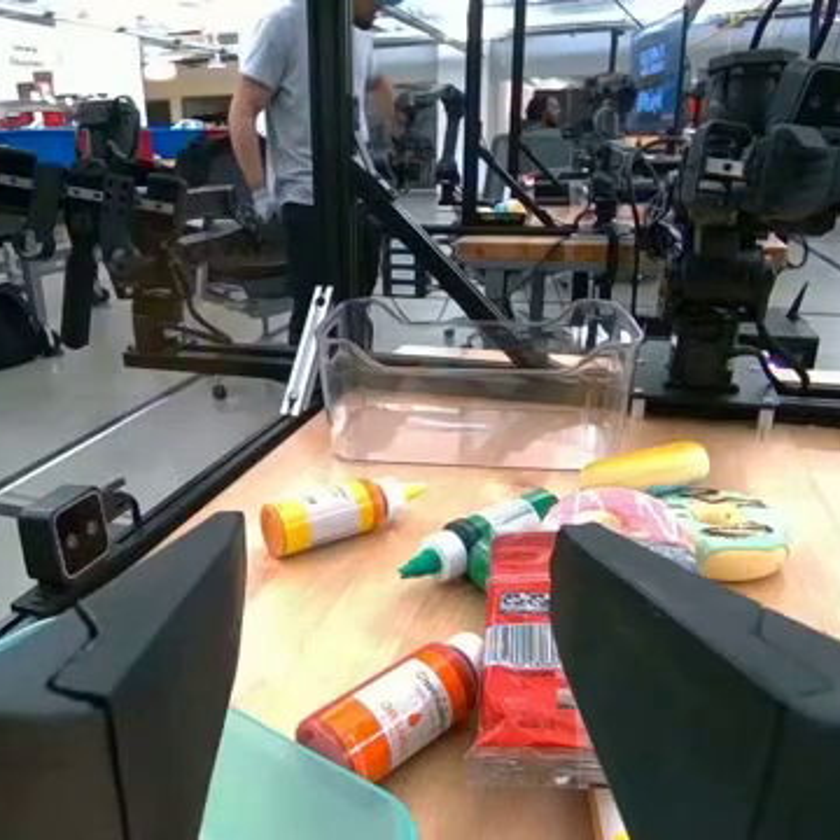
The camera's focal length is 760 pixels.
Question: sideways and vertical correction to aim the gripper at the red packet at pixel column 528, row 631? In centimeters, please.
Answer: right: 7.4 centimetres, down: 14.7 centimetres

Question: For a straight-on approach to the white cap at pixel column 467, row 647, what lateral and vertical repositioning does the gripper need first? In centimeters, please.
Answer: right: 5.0 centimetres, down: 16.3 centimetres

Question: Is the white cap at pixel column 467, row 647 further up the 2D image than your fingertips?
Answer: no

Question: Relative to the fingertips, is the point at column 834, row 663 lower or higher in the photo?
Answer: lower

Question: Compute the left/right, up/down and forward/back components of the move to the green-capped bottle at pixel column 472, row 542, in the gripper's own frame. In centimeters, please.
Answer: right: 7.0 centimetres, down: 16.8 centimetres, forward: 29.3 centimetres

